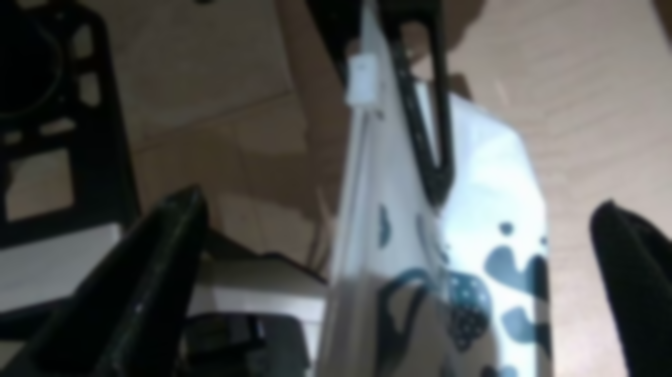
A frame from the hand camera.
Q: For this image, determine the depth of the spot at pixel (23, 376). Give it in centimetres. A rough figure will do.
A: 7
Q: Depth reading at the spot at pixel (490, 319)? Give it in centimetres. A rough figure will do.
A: 17
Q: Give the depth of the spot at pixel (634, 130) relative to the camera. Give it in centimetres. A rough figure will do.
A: 31
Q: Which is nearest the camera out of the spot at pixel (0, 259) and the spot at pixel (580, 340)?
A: spot at pixel (580, 340)
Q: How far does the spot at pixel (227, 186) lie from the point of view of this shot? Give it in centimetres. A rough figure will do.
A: 113
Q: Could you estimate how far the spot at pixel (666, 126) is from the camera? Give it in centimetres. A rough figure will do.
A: 30
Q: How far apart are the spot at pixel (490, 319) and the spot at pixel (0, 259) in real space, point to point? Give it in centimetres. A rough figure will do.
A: 44
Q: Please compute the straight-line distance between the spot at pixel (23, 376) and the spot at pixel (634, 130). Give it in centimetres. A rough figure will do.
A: 31
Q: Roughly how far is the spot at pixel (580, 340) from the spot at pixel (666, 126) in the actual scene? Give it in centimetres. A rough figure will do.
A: 12
